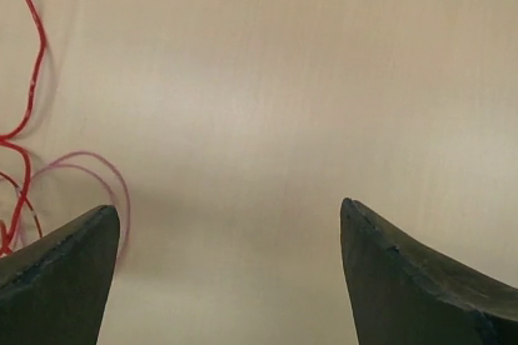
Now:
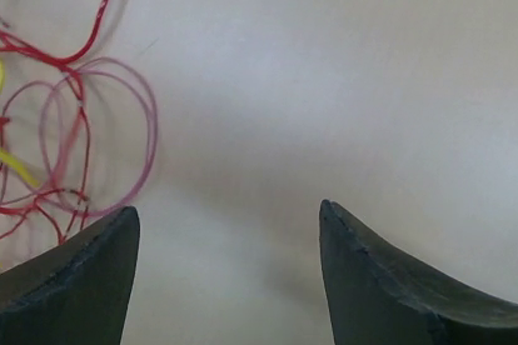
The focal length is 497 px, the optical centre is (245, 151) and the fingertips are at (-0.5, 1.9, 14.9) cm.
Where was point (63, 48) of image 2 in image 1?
[7, 128]
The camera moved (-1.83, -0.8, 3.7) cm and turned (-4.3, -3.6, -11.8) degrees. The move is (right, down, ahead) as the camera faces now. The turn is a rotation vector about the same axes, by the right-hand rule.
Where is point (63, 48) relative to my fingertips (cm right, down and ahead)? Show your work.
Same point in image 1: (7, 128)
Lens distortion: small
Corrected for the turn = (7, 128) rotated by (4.3, 3.6, 11.8) degrees = (55, 47)
Shift in x = 55 - 63 = -8 px, too small to triangulate
Depth by eye ≈ 25.3 cm
Right of the camera = (x - centre x) * depth / focal length = (63 - 245) * 25.3 / 497 = -9.3 cm
Down from the camera = (y - centre y) * depth / focal length = (48 - 151) * 25.3 / 497 = -5.2 cm
From the fingertips = (right, down, depth) - fingertips = (-9.3, -5.2, 25.3) - (-0.5, 1.9, 14.9) = (-8.8, -7.1, 10.4) cm
Between the fingers? no
